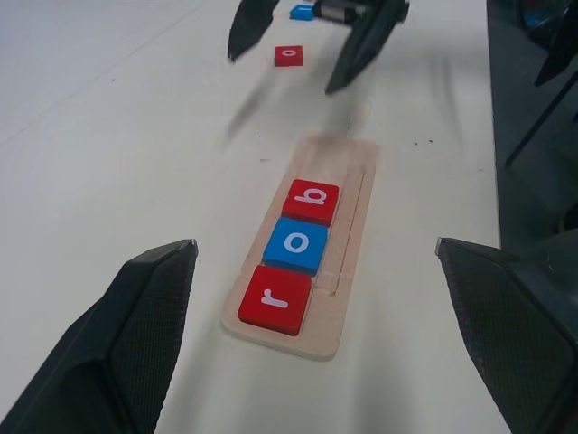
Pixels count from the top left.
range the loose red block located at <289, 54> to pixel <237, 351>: 32 cm
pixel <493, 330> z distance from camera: 8 cm
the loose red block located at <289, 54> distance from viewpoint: 38 cm
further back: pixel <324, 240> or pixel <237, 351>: pixel <324, 240>
